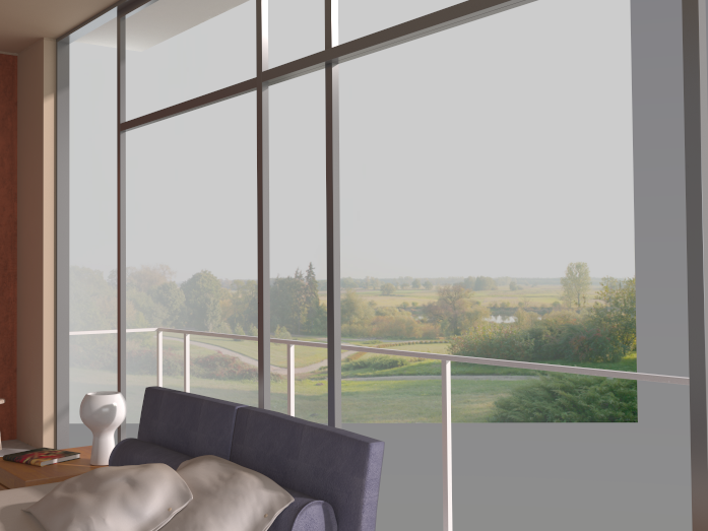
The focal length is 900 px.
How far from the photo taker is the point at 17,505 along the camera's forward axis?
358 cm

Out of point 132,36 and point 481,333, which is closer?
point 132,36

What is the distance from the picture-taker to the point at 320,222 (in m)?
23.2

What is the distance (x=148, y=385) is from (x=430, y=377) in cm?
725

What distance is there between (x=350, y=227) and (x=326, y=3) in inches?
760

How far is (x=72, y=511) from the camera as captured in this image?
309cm

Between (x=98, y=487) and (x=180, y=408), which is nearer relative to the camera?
(x=98, y=487)

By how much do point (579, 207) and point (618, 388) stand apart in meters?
4.67

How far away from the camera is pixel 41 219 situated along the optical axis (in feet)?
20.6

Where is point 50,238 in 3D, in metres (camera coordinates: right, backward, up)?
(-2.13, -6.28, 0.19)

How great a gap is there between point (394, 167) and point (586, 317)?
619 cm

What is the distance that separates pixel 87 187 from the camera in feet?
76.6

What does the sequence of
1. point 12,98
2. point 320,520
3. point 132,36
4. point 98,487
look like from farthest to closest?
point 12,98 → point 132,36 → point 98,487 → point 320,520

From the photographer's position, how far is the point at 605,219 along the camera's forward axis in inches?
904

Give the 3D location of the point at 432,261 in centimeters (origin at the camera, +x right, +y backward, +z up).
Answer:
(200, -2307, 11)

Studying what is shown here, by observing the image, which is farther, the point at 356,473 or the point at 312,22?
the point at 312,22

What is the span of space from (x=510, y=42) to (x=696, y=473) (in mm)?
21786

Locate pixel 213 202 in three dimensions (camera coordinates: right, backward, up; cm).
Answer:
(-363, -2326, 163)

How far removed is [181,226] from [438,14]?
20.6 m

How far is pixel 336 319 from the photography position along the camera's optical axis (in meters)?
3.80

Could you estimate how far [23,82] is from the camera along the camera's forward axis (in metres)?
6.60

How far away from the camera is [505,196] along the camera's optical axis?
2303cm

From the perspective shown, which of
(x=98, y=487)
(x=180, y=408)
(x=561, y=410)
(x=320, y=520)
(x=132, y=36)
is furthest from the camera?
(x=561, y=410)
